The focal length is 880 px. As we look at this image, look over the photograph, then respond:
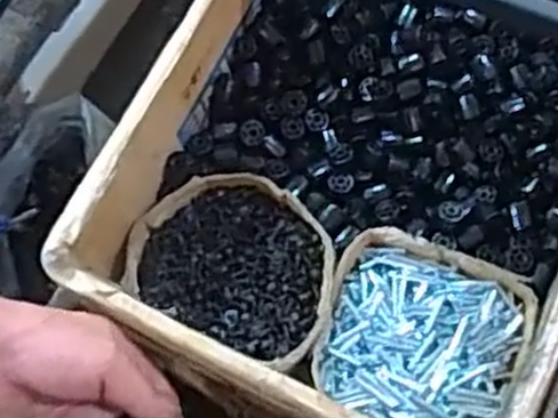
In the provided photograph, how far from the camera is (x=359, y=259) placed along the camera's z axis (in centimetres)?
72.1

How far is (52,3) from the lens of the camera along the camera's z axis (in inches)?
29.01

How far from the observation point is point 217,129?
0.771 m

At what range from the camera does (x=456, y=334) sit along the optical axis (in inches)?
27.40

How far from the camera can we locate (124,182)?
27.13 inches

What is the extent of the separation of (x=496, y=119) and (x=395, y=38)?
115mm

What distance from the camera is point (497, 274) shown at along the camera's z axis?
0.696 meters

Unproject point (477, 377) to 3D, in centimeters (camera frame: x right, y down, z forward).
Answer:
(15.2, 12.7, 67.2)

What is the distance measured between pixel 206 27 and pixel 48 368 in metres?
0.285

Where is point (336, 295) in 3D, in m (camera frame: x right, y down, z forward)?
(0.048, 0.068, 0.713)

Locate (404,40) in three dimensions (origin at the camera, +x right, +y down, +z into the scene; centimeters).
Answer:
(11.1, -14.9, 76.2)

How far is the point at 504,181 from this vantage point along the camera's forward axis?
73.5cm

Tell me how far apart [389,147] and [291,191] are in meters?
0.095

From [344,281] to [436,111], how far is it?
0.169 metres

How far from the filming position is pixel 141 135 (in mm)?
684

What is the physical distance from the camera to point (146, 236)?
0.733 meters

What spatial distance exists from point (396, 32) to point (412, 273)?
21.3cm

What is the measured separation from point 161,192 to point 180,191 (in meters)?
0.015
